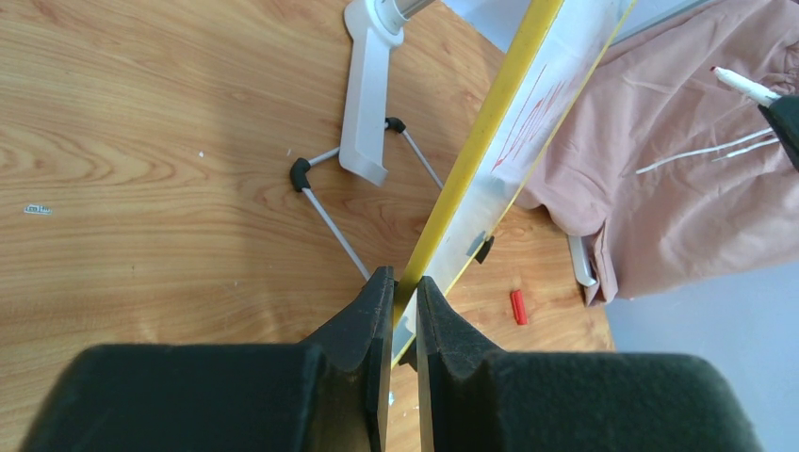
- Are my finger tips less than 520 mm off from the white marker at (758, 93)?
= yes
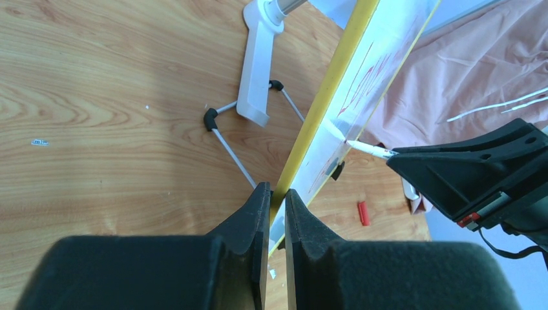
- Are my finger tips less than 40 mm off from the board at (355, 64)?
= no
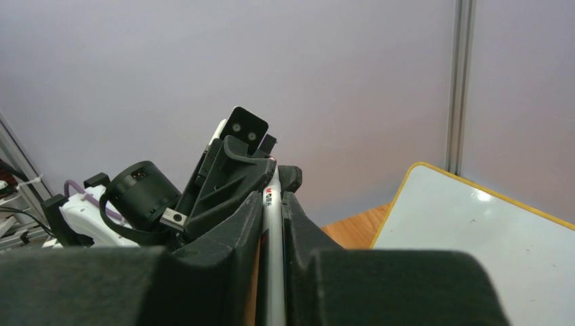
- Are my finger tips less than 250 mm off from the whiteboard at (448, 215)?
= no
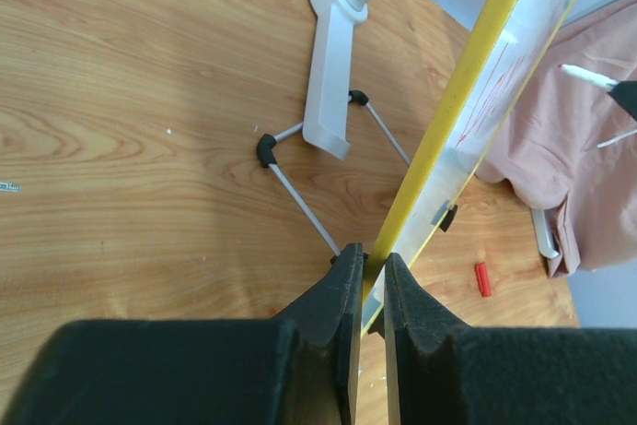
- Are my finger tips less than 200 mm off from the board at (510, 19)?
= yes
